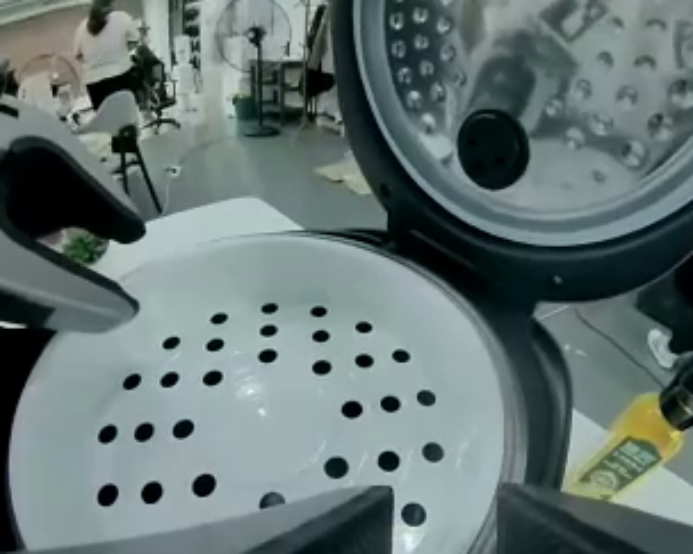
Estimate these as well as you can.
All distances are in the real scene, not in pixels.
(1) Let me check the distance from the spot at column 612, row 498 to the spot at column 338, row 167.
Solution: It's about 298.3 cm.
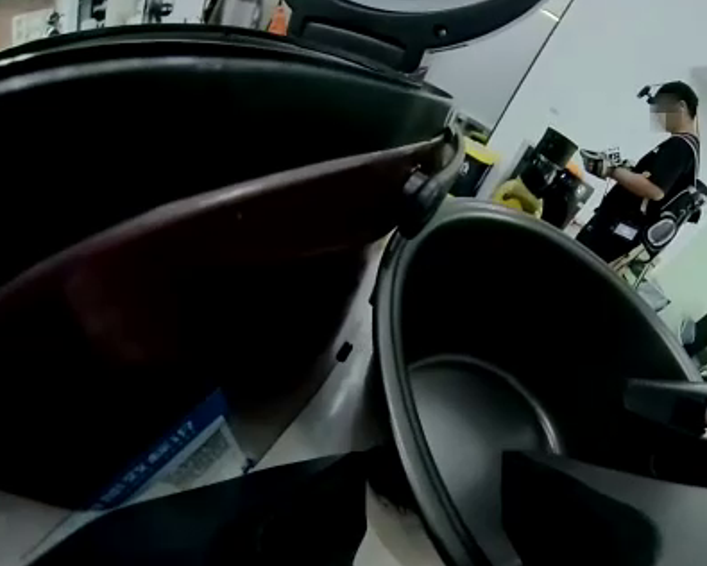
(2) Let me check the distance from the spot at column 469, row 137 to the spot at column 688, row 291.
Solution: It's about 311.2 cm.
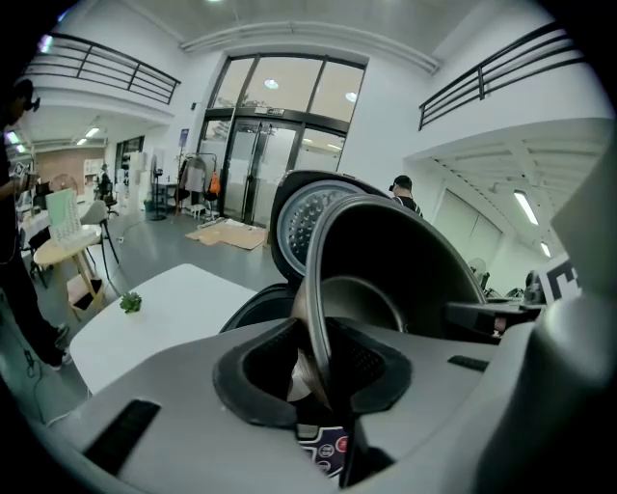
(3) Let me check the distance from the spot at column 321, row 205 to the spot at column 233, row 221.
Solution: It's about 347.7 cm.
